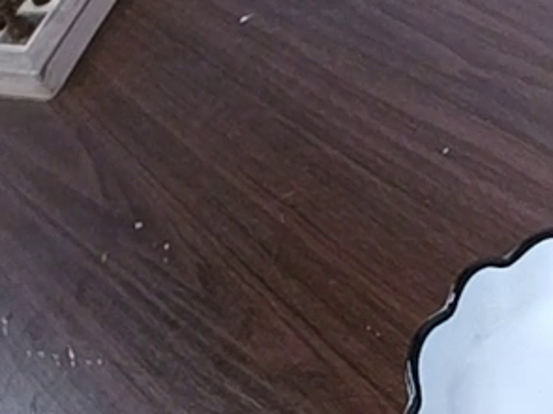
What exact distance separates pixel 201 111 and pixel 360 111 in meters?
0.091

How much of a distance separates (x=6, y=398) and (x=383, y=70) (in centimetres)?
26.7

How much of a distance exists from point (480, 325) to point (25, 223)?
0.251 m

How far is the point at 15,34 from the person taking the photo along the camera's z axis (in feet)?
1.306

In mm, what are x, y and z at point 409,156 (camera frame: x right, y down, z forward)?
(67, -26, 315)

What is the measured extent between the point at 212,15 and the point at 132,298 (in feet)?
0.634

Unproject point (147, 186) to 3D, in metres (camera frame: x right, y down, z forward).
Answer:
(-0.070, -0.011, 0.340)

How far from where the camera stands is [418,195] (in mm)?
304

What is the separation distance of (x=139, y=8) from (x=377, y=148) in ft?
0.676

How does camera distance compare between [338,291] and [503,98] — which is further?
[503,98]

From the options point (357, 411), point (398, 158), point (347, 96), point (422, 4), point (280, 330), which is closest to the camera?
point (357, 411)

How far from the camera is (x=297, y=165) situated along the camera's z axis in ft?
1.072

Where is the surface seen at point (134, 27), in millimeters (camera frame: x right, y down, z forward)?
(-96, -120, 410)

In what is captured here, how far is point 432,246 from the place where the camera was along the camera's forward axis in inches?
11.37

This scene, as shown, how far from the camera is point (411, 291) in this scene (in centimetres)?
28.0

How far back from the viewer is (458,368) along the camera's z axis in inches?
9.37

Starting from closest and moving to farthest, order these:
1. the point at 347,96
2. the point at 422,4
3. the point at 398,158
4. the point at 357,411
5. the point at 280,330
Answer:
the point at 357,411
the point at 280,330
the point at 398,158
the point at 347,96
the point at 422,4

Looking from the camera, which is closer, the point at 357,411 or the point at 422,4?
the point at 357,411

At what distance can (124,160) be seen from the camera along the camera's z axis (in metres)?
0.353

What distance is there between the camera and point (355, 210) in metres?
0.306

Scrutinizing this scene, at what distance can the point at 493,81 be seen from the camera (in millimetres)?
329

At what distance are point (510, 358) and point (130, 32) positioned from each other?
310mm

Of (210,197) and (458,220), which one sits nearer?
(458,220)
